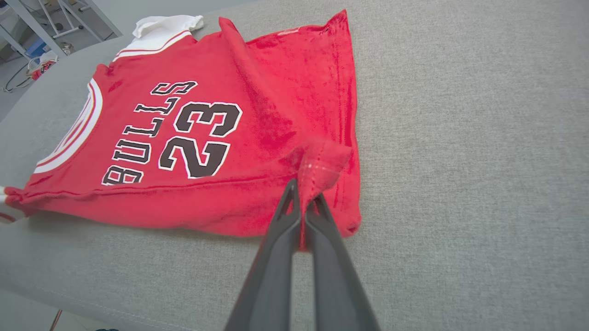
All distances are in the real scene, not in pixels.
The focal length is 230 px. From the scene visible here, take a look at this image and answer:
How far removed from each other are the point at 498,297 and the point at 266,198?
0.166 m

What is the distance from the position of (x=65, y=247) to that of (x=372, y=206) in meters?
0.337

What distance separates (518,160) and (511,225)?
0.168 feet

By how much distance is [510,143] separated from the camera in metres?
0.170

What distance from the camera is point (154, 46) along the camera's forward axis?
34.2 centimetres

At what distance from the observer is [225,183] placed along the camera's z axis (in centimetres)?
18.9

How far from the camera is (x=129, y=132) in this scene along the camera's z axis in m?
0.275

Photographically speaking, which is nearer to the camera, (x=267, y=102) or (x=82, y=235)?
(x=267, y=102)

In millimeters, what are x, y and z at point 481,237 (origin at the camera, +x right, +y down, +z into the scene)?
(129, 51, 151)

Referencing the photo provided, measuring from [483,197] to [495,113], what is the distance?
0.252 feet

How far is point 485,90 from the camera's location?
193 mm

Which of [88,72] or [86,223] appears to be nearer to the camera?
[86,223]

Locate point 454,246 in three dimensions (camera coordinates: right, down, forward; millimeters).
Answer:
(112, 57, 153)

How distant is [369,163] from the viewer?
0.189m

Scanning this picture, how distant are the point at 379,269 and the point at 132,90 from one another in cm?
37.5

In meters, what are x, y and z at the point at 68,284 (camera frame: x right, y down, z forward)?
(-0.245, 0.131, 0.231)

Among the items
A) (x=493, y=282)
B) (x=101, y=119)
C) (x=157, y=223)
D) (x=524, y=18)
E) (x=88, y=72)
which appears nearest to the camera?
(x=493, y=282)

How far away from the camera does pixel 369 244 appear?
0.167 meters

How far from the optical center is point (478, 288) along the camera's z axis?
0.465 ft

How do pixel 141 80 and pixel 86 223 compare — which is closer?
pixel 86 223

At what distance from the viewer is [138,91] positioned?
0.309 meters

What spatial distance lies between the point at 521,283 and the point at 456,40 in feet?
0.739

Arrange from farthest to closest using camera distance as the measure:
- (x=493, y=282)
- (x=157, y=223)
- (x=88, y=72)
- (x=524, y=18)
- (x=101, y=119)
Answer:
(x=88, y=72), (x=101, y=119), (x=524, y=18), (x=157, y=223), (x=493, y=282)
